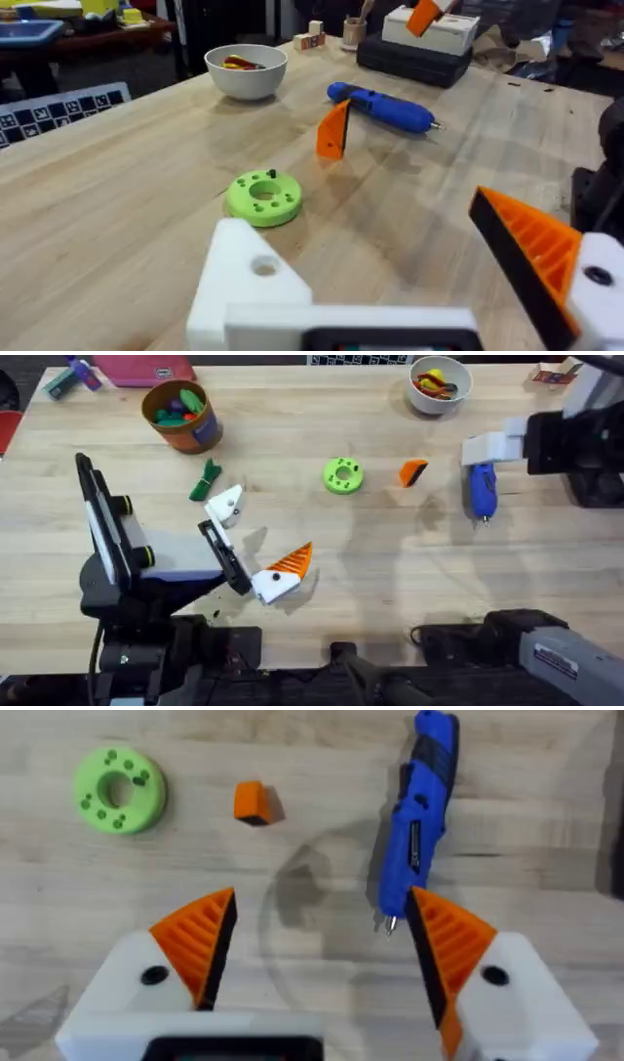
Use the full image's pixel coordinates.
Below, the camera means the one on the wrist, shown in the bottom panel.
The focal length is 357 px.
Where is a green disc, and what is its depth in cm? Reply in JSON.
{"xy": [120, 789], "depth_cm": 38.0}
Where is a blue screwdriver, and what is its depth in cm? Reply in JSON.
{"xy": [419, 807], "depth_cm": 34.0}
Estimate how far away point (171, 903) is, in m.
0.390
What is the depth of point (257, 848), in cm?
38.5
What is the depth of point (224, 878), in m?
0.387
